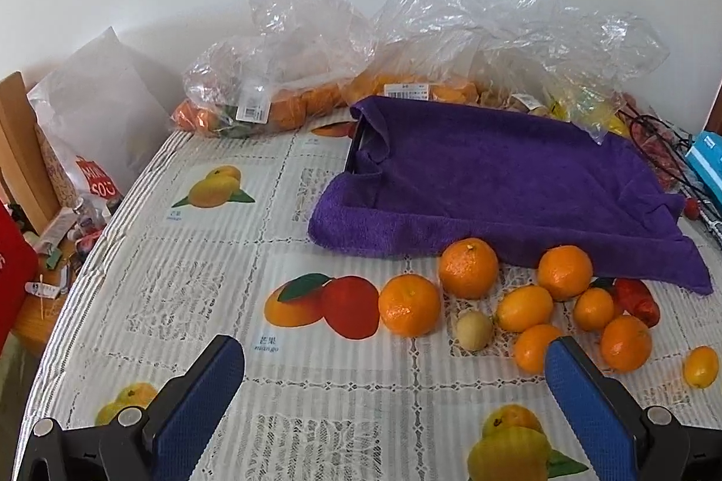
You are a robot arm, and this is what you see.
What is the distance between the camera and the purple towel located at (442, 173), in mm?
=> 358 millimeters, roughly.
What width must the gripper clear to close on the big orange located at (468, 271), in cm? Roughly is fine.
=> That'd be about 4 centimeters.
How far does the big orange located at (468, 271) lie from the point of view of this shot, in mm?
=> The camera is 240 millimeters from the big orange located at (468, 271).
